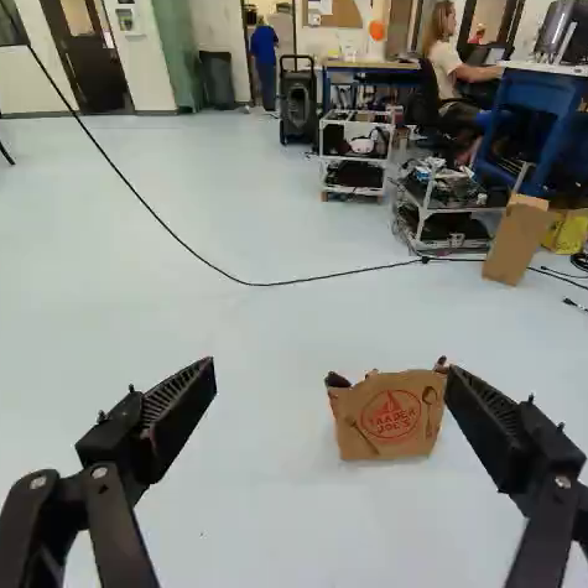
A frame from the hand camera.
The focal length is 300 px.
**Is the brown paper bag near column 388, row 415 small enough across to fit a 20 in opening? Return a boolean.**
true

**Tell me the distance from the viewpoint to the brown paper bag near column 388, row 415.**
87.3 cm

